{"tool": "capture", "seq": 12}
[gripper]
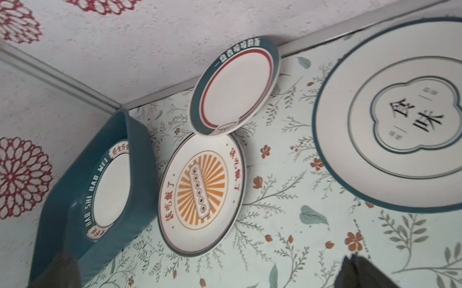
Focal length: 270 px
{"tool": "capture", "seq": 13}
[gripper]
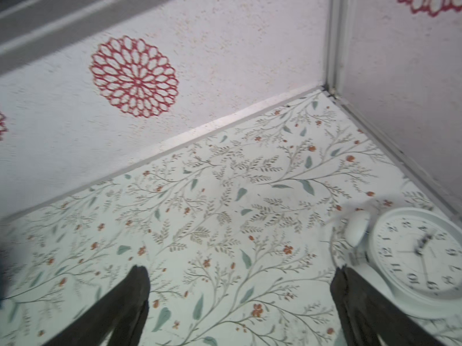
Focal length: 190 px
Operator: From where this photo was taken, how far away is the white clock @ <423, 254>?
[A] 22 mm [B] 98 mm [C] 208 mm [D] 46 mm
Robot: [C] 208 mm
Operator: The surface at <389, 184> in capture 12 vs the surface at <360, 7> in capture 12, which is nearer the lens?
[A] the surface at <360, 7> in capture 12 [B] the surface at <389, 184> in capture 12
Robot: [B] the surface at <389, 184> in capture 12
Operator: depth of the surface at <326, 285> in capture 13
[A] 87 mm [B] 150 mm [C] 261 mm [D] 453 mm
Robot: [C] 261 mm
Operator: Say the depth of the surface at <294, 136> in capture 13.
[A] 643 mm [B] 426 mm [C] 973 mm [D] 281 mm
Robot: [B] 426 mm
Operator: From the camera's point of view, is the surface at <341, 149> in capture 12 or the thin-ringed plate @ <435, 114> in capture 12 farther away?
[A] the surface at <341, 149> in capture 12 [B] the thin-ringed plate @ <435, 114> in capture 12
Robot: [A] the surface at <341, 149> in capture 12
